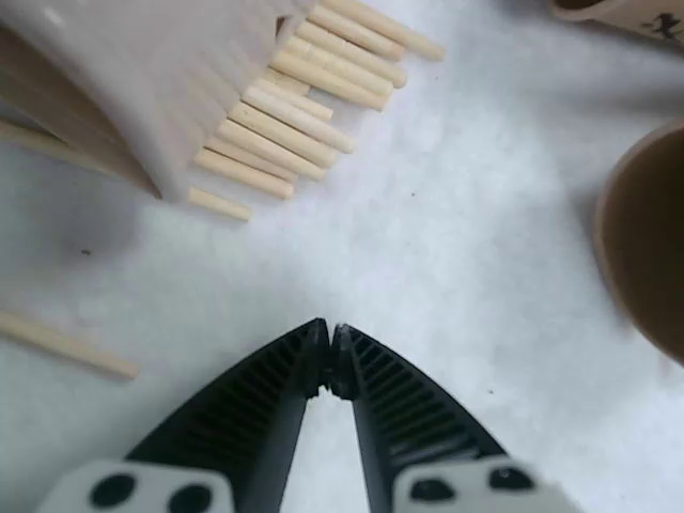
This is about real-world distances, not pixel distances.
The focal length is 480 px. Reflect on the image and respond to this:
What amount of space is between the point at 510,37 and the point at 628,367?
0.128m

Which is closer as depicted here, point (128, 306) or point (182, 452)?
point (182, 452)

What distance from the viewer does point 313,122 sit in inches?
5.89

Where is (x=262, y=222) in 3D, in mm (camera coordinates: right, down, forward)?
(-29, -11, 152)

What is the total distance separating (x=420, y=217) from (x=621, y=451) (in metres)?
0.115

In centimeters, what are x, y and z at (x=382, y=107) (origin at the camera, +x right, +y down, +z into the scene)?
(1.0, -4.9, 15.8)

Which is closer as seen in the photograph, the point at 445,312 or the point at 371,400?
the point at 371,400

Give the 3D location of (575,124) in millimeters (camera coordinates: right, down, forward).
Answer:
(82, -49, 178)

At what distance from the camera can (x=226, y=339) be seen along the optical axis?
147 millimetres

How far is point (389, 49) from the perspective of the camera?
0.159 metres

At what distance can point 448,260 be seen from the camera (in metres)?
0.165

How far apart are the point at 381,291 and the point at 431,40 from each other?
8.8 cm

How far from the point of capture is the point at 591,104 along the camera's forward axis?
0.589ft

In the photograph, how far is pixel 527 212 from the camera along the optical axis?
0.568ft

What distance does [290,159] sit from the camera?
14.9 centimetres

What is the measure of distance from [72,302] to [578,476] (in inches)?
6.97

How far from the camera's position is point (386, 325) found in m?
0.159

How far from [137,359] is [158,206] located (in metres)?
0.046

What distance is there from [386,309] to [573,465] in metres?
0.089

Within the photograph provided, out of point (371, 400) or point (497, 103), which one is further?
point (497, 103)

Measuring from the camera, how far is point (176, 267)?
0.478 feet
